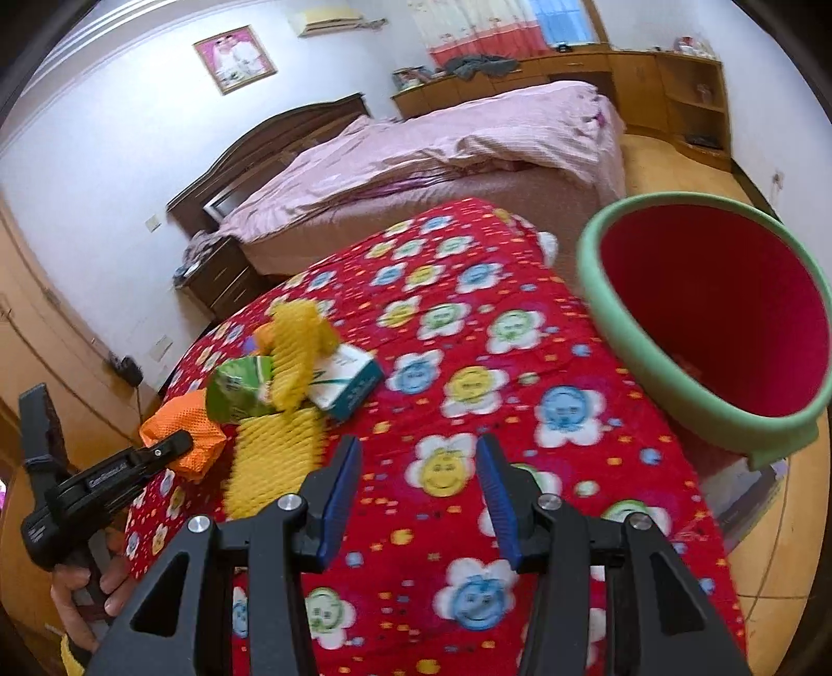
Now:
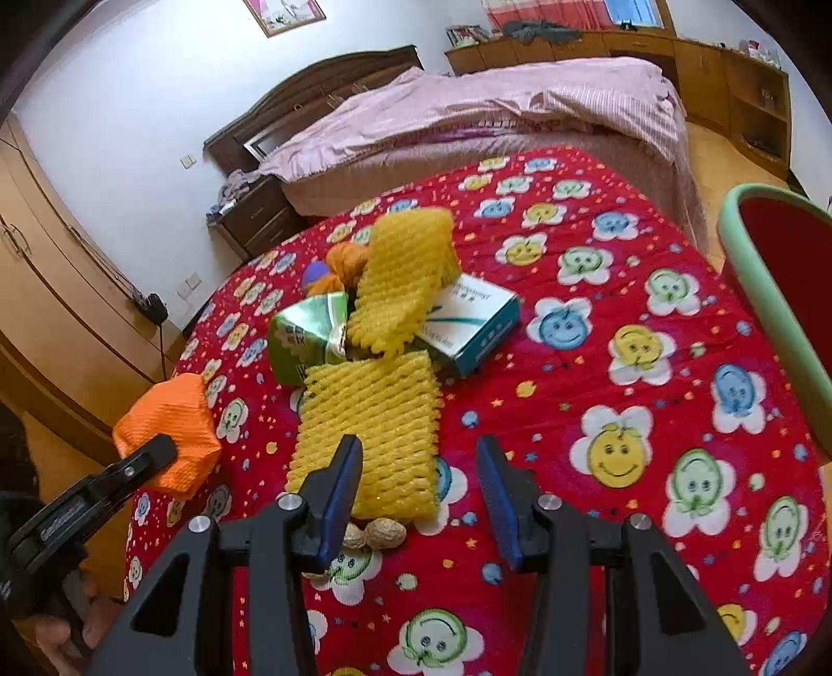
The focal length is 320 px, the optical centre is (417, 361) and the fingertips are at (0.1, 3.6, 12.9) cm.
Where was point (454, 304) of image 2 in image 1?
[332, 369]
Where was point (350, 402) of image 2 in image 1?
[265, 443]
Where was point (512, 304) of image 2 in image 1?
[371, 365]
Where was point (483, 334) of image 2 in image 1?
[348, 390]
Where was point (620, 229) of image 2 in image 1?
[482, 279]
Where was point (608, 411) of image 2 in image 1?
[439, 439]
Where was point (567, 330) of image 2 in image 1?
[417, 378]
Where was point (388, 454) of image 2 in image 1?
[284, 477]
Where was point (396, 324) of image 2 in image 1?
[289, 389]
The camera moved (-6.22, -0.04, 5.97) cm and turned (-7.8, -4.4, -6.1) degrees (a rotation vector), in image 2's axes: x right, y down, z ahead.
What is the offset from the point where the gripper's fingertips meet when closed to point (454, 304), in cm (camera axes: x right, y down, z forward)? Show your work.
In image 1: (332, 369)
Lens distortion: small
Without the rotation = (332, 369) rotated by (7.8, 4.4, 6.1) degrees = (359, 318)
Shift in x = 359 − 454 = -95 px
Pixels from centre = 359 − 417 = -58 px
Depth = (focal length × move right − pixels from centre × move ahead) ÷ shift = (320 × (-6.22) − (-58) × 5.97) ÷ (-95) = (-1990.4 − (-346.26)) ÷ (-95) = -1644.14 ÷ (-95) = 17.3 cm
Right of the camera = (x − centre x) × depth ÷ focal length = (454 − 417) × 17.3 ÷ 320 = 2.0 cm
Down from the camera = (y − centre y) × depth ÷ focal length = (304 − 361) × 17.3 ÷ 320 = -3.1 cm
From the fingertips = (right, down, depth) − fingertips = (2.0, -3.1, 17.3) − (0.1, 3.6, 12.9) = (1.9, -6.7, 4.4) cm
Between the fingers? no
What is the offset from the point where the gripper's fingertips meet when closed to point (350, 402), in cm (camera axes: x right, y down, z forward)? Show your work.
In image 1: (265, 443)
Lens distortion: too large to triangulate
Depth ≈ 15.5 cm
Right of the camera = (x − centre x) × depth ÷ focal length = (350 − 417) × 15.5 ÷ 320 = -3.2 cm
Down from the camera = (y − centre y) × depth ÷ focal length = (402 − 361) × 15.5 ÷ 320 = 2.0 cm
From the fingertips = (right, down, depth) − fingertips = (-3.2, 2.0, 15.5) − (0.1, 3.6, 12.9) = (-3.3, -1.6, 2.6) cm
Between the fingers? no
